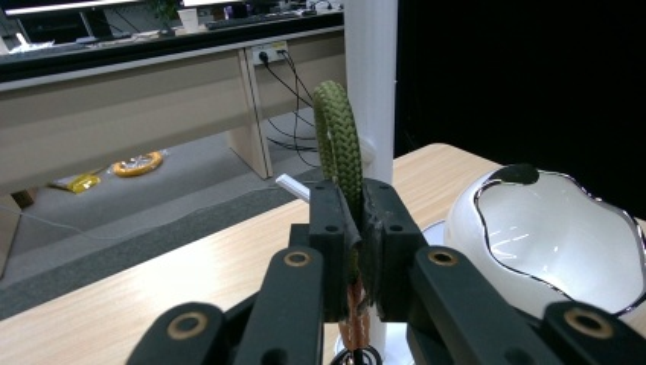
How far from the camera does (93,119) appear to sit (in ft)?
4.320

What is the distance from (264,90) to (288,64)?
0.173 meters

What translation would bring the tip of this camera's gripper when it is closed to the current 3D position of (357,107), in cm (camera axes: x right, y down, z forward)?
(0.5, -4.0, 2.7)

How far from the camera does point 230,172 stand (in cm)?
194.7

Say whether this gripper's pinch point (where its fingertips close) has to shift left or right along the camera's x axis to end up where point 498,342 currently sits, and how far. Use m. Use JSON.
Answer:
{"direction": "right", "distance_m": 0.017}

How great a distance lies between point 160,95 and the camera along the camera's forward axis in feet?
4.625

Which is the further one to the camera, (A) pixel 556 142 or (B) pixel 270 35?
(B) pixel 270 35

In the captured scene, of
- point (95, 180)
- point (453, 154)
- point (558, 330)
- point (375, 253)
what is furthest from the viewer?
point (95, 180)

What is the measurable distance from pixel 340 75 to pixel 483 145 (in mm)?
937

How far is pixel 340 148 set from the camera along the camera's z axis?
10.2 centimetres

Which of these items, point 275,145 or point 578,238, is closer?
point 578,238

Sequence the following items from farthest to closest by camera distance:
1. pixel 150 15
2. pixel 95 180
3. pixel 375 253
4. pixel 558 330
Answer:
pixel 150 15, pixel 95 180, pixel 375 253, pixel 558 330

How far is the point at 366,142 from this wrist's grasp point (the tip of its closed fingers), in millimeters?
41

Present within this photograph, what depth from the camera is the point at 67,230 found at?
62.26 inches

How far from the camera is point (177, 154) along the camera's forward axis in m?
2.215

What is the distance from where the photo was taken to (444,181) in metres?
0.471

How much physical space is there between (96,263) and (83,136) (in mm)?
531

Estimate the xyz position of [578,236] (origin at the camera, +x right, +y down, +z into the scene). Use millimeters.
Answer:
(216, 46, 278)

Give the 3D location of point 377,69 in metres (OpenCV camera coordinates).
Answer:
(0.022, -0.046, 0.132)

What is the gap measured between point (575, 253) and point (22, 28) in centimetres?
325.9

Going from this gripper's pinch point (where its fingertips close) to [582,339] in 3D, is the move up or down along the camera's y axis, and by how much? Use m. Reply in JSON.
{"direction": "down", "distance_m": 0.017}

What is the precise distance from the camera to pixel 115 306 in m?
0.328

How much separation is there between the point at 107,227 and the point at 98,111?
1.922 ft

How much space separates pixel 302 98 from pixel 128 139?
836 millimetres

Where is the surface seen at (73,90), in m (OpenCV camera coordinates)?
(-0.940, -0.349, 1.237)

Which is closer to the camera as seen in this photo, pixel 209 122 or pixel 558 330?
pixel 558 330

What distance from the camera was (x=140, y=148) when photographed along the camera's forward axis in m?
1.473
